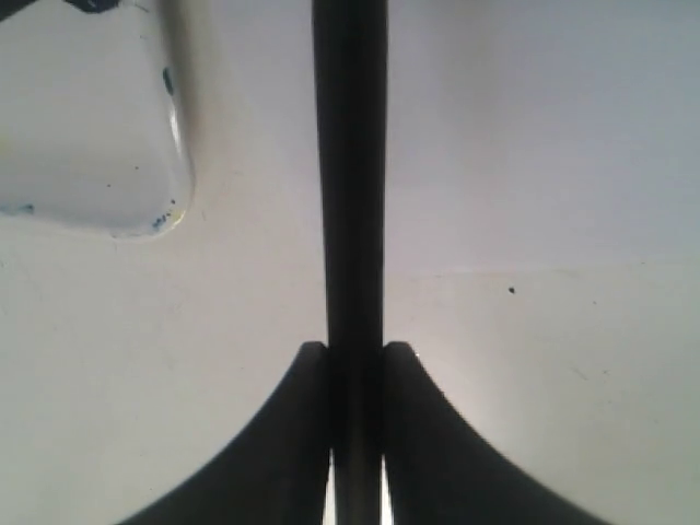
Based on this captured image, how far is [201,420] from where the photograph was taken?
0.255m

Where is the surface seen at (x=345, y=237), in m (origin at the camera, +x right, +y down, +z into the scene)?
(-0.001, 0.000, 0.092)

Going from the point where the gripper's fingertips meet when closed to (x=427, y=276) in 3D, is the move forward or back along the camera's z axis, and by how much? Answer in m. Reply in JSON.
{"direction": "forward", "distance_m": 0.047}

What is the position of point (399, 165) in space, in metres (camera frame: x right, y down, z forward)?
(0.014, -0.019, 0.145)

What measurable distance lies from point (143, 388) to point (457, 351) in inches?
5.91

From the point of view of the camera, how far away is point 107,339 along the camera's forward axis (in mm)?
233

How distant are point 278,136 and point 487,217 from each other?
6.2 cm

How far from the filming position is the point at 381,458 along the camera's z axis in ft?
0.364

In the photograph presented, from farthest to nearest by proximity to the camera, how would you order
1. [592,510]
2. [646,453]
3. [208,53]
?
[592,510] > [646,453] > [208,53]

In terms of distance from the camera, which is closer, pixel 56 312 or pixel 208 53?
pixel 208 53

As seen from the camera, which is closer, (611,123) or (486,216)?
(611,123)

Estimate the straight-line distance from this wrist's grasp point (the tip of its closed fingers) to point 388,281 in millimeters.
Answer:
57

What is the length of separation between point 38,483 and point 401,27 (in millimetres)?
381

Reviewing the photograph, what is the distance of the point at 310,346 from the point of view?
0.371 ft

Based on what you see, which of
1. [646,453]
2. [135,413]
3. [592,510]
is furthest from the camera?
[135,413]

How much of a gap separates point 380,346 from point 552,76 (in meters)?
0.072

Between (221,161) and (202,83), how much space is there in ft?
0.078

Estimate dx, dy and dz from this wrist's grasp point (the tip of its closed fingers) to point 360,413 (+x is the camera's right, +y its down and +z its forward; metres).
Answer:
(0.001, 0.003, -0.014)

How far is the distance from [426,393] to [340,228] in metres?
0.032

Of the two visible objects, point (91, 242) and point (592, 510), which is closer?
point (91, 242)

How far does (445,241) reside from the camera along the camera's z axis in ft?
0.515

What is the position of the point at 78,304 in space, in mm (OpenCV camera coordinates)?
(-110, 27, 222)

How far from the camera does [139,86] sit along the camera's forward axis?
0.472ft

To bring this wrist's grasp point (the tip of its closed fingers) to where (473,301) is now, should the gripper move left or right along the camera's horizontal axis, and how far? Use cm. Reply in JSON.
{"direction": "right", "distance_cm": 3.7}

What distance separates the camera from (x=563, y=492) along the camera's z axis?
0.219 m

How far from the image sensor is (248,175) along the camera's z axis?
16.0cm

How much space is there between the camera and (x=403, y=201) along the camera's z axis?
0.499 ft
